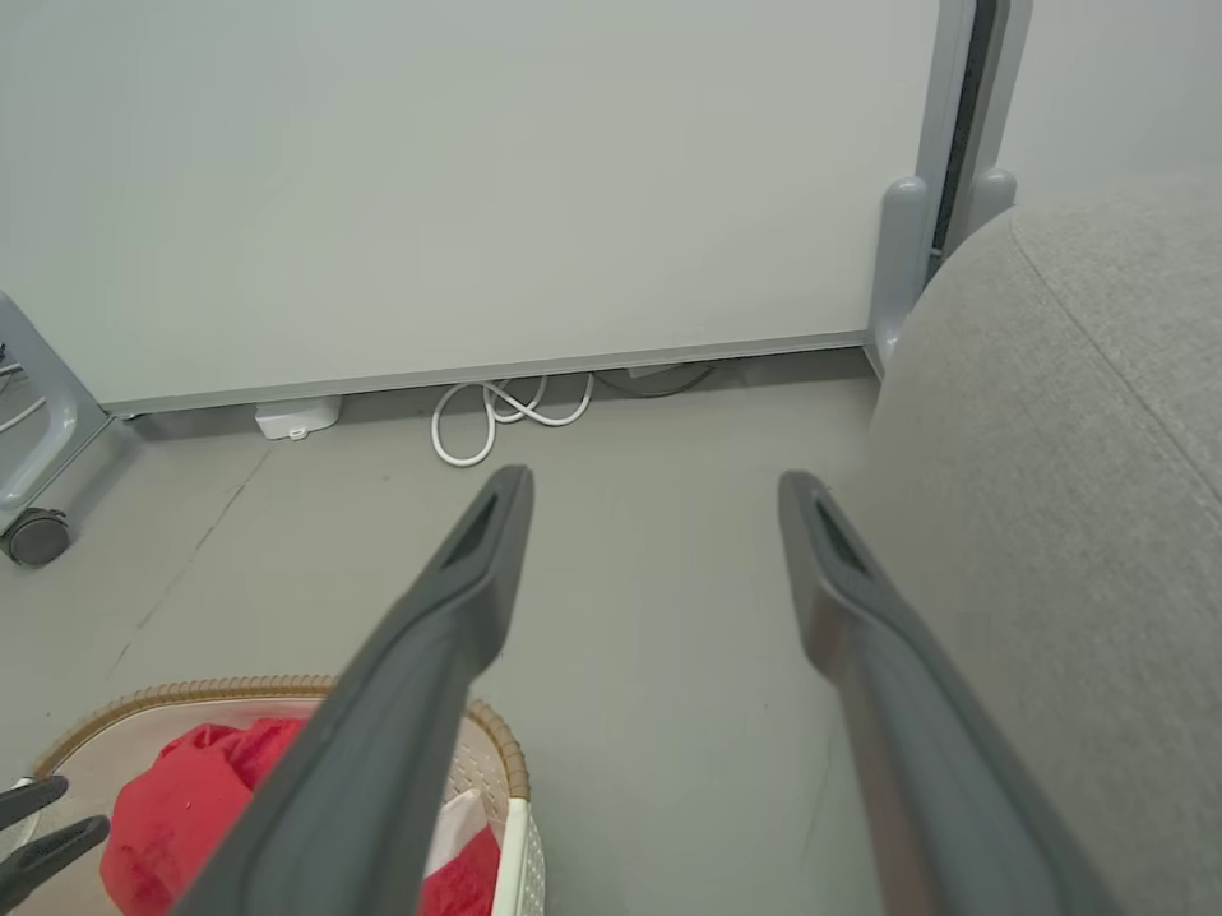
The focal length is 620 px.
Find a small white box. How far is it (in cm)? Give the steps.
Location: (296, 416)
Endpoints: (257, 424), (338, 415)
Apparent size = sqrt((338 - 257)^2 + (424 - 415)^2) = 81 px
Actual size: about 9.8 cm
Depth = focal length * actual size / apparent size = 620 * 9.8 / 81 = 75.0 cm
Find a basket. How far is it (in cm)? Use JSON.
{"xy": [493, 741], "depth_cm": 32.2}
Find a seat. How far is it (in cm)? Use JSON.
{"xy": [1189, 448], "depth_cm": 17.5}
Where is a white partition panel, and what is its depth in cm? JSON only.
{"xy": [424, 192], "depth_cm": 57.4}
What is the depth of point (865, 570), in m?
0.08
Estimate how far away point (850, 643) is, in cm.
7.2
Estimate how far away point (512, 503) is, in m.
0.10
